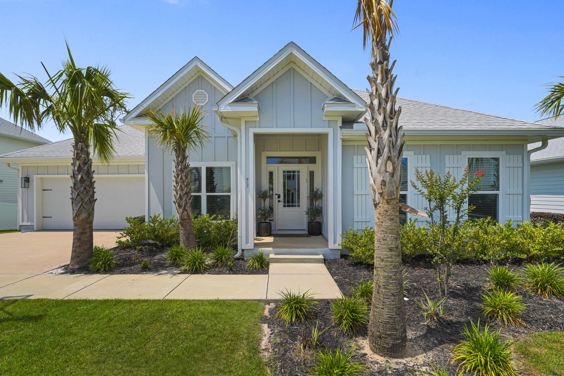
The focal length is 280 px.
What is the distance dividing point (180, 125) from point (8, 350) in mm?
4601

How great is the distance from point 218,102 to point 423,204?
5.77 meters

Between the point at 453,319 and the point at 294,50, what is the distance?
223 inches

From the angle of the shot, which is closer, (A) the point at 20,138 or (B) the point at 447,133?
(B) the point at 447,133

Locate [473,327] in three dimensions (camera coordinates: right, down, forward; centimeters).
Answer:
(202, 147, 298)

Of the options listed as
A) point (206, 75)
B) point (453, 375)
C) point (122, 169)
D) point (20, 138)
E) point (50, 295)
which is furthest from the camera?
point (20, 138)

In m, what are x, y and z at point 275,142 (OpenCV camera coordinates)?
(-0.22, -1.51, 9.39)

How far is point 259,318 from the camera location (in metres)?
3.75

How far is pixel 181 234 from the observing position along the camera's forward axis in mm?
6735

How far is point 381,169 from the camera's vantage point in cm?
274

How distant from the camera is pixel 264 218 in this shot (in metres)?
8.91

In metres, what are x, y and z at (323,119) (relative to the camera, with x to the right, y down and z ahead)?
(0.94, -1.57, 6.53)

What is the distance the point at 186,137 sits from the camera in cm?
639

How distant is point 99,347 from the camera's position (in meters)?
3.08

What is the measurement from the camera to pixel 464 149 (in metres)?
7.58

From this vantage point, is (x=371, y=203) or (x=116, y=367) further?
(x=371, y=203)

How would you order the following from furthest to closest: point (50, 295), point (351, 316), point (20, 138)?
point (20, 138), point (50, 295), point (351, 316)

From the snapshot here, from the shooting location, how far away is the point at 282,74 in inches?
259

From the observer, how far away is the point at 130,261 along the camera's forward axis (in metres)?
6.71

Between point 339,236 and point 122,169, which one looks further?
point 122,169

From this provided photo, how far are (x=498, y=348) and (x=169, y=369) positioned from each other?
3205mm

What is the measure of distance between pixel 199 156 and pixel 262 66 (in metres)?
3.74

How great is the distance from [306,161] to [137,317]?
22.9ft
